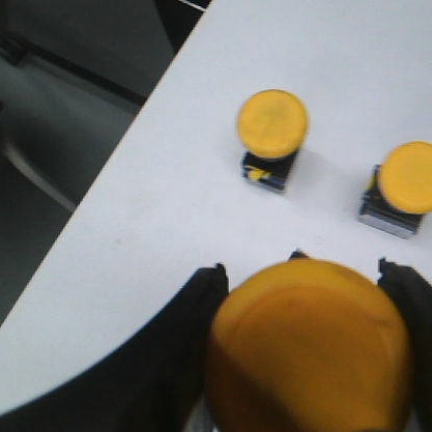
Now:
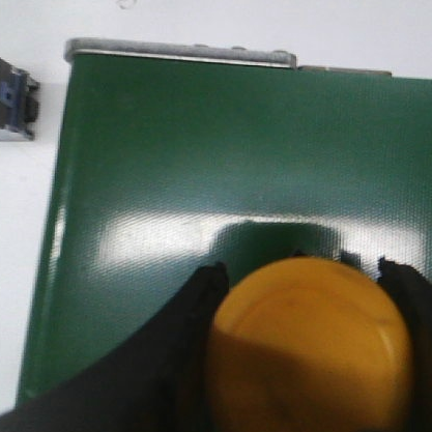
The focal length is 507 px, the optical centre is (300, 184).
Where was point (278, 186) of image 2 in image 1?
out of view
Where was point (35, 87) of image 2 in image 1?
hidden
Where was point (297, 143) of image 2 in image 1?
out of view
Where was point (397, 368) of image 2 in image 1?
moved
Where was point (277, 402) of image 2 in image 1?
moved
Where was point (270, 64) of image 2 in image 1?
out of view
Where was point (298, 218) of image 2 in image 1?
out of view
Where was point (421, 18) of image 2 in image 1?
out of view
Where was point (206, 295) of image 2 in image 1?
on the gripper
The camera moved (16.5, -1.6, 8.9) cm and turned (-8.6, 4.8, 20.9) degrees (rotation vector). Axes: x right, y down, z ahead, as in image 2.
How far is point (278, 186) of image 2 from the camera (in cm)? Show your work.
Match in image 1: out of view, so can't triangulate
Estimated depth ≈ 16.8 cm
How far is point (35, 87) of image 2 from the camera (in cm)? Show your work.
Match in image 1: hidden, so can't triangulate
Estimated depth ≈ 24.0 cm
